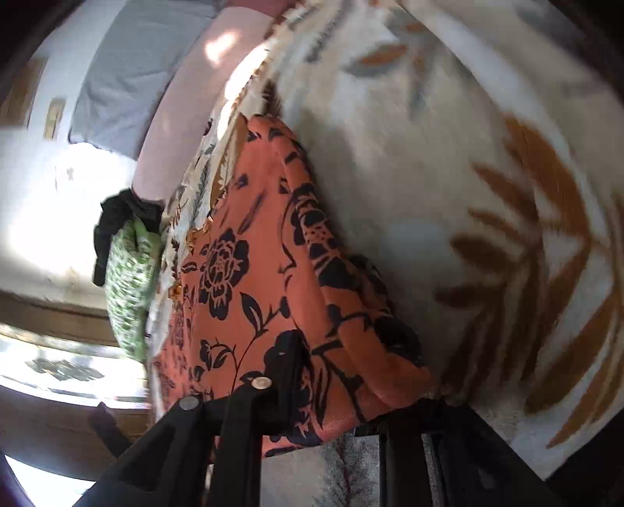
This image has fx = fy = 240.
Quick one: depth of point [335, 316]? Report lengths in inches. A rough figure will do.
It's about 3in away.
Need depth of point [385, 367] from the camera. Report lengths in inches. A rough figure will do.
Close to 3in.
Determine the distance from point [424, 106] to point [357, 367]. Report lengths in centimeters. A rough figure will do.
That's roughly 13cm.
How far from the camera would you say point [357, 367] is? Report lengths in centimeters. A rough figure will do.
It's about 7cm away.
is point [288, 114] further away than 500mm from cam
nope
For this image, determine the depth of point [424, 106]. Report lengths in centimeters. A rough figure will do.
About 10cm.
